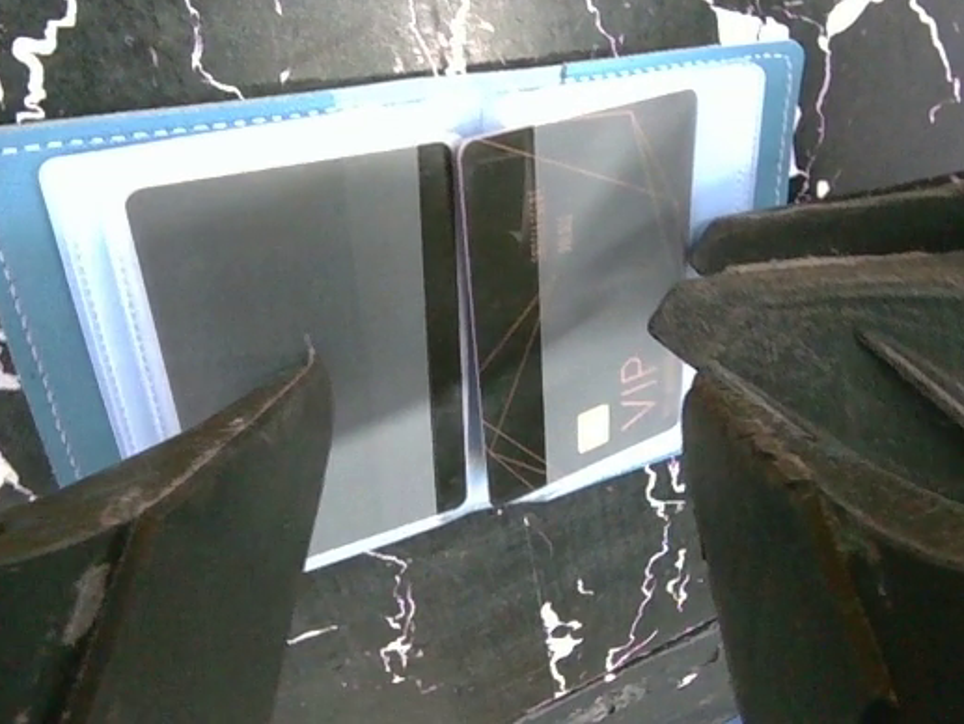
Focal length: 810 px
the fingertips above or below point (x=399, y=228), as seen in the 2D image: Below
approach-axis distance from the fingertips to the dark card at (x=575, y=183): 3.2 cm
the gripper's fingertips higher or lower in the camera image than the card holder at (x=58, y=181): Lower
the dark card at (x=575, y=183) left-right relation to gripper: Right
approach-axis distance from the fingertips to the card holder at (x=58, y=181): 0.9 cm
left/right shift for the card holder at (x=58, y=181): 6.7 cm to the left
